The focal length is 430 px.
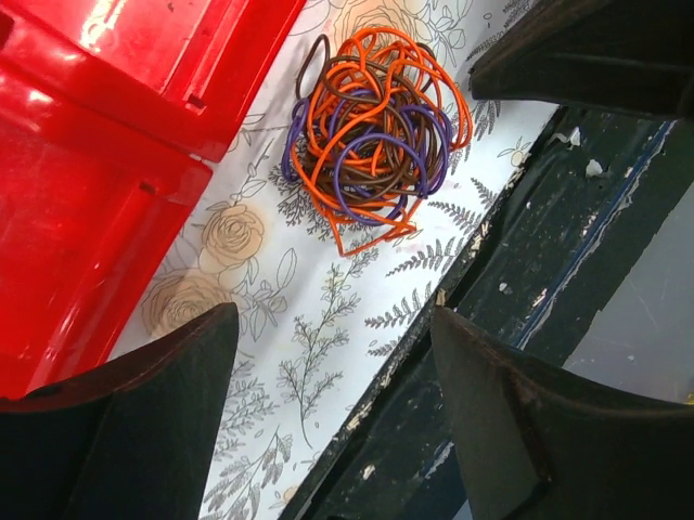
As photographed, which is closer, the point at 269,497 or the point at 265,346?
the point at 265,346

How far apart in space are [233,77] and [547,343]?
10.60 inches

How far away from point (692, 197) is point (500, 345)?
29.8cm

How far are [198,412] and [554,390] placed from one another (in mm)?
84

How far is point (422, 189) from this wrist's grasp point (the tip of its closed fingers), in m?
0.061

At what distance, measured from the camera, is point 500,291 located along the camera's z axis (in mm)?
268

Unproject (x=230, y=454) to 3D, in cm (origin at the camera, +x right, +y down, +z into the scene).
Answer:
(-5.9, 10.3, 22.9)

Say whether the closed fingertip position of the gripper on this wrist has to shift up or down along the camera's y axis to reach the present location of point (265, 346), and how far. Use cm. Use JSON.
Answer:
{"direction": "down", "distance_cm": 2.3}

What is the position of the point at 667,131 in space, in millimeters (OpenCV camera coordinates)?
(211, -85, 269)

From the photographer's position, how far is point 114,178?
0.163 metres

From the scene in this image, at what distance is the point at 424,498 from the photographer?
30.6 centimetres

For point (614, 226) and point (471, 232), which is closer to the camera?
point (471, 232)

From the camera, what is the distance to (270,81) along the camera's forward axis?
0.569ft

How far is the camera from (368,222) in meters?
0.162

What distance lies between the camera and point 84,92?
0.290 feet

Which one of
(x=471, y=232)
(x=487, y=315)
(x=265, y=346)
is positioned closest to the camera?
(x=265, y=346)

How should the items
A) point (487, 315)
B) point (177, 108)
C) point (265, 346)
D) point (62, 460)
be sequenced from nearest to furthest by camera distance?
point (62, 460)
point (177, 108)
point (265, 346)
point (487, 315)

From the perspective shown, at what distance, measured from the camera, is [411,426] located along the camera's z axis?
0.281 meters

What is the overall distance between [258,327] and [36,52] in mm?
148

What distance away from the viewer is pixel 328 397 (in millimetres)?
240

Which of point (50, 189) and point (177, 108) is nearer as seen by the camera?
point (177, 108)

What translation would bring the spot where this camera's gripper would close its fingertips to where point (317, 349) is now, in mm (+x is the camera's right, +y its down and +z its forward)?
(-10, 27, 77)

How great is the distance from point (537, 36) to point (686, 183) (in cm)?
21.7

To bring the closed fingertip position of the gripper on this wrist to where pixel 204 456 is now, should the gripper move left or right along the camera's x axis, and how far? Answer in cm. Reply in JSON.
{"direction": "left", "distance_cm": 3.5}

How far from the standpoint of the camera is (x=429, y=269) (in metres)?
0.236

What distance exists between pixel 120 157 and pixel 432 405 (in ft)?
0.792

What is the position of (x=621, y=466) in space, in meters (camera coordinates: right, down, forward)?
(0.037, 0.026, 0.055)
